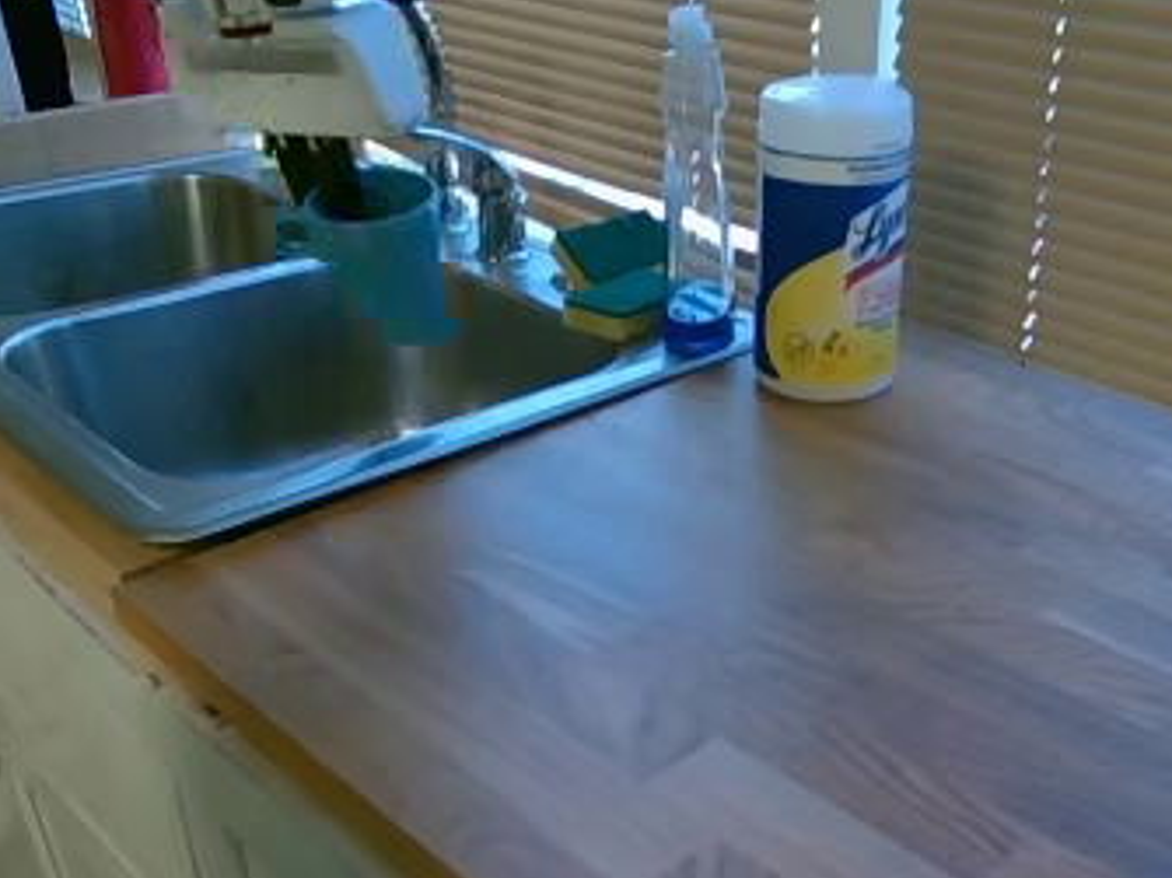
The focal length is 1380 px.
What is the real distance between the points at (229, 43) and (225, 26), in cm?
2.8
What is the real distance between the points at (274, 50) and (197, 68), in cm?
8.0
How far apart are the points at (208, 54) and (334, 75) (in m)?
0.117
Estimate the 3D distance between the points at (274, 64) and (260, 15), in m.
0.033
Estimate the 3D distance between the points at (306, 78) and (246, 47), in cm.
5.3
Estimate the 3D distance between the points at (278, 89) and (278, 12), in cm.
6.1
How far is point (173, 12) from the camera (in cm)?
87.0
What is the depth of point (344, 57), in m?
0.807
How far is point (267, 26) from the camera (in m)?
0.821
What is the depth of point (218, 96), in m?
0.892
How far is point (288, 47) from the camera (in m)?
0.833
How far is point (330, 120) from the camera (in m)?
0.846
